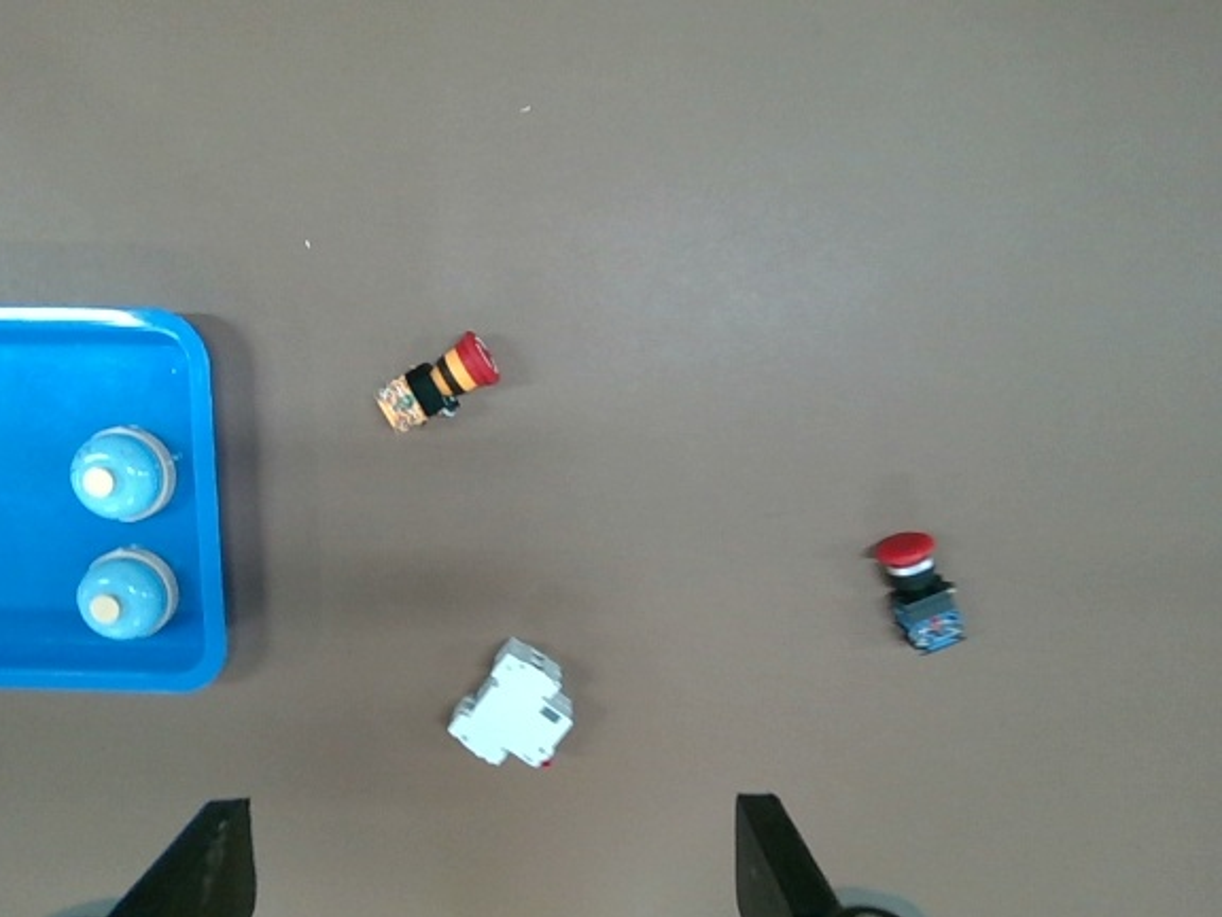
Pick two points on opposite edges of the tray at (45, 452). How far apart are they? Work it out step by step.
True size: about 26.2 cm
Opposite edges: (45, 308), (45, 686)
Apparent size = 686 - 308 = 378 px
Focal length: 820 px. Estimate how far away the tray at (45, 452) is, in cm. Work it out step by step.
Depth = focal length * true size / apparent size = 820 * 26.2 / 378 = 56.8 cm
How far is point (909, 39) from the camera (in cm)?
50.7
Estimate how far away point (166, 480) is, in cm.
55.9
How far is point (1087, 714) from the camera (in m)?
0.589
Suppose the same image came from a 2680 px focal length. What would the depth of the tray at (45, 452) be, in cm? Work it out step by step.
Depth = focal length * true size / apparent size = 2680 * 26.2 / 378 = 185.8 cm
